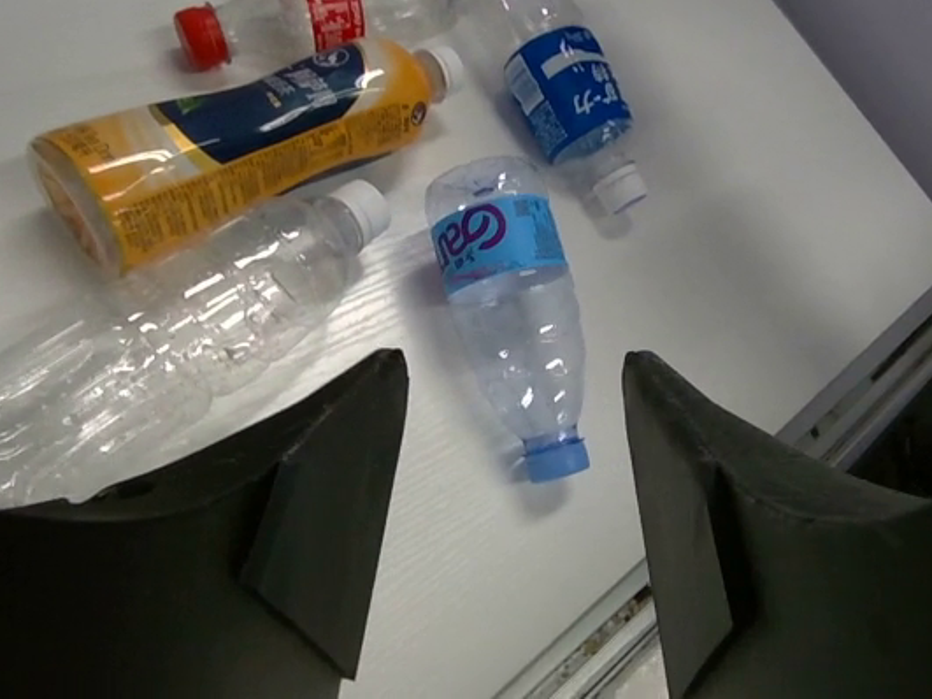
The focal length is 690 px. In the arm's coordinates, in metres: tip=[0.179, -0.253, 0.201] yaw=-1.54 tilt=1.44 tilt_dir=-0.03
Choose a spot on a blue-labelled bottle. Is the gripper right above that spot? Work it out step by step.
Blue-labelled bottle: at (508, 285)
Where the gripper would land: (346, 529)
Gap right in the image ≈ 0.055 m
Gap up in the image ≈ 0.111 m
Image right, in the arm's axes = (cos(yaw), sin(yaw)) = (cos(-1.54), sin(-1.54)) = (0.031, -1.000)
Image up, in the arm's axes = (-sin(yaw), cos(yaw)) = (1.000, 0.031)
Move = gap right × image right + gap up × image up = 0.055 × (0.031, -1.000) + 0.111 × (1.000, 0.031) = (0.113, -0.052) m
Goal = tip + move = (0.179, -0.253) + (0.113, -0.052) = (0.292, -0.305) m
Length of the move = √(0.113² + (-0.052)²) = 0.124 m
Lined up (within 0.02 m)? 0.124 ≥ 0.02, so no
